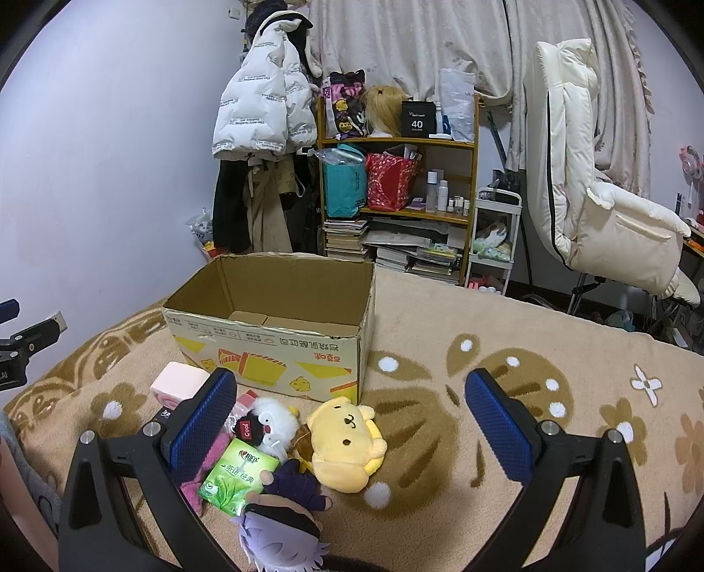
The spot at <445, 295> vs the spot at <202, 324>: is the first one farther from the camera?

yep

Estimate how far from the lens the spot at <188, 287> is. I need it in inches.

Relative to the camera, the spot at <188, 287> sits at a depth of 12.6 inches.

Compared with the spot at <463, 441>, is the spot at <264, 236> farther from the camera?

yep

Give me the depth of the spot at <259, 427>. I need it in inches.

The estimated depth of the spot at <259, 427> from the camera is 9.0 inches.

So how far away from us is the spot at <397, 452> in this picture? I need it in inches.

The depth of the spot at <397, 452> is 9.5 inches.

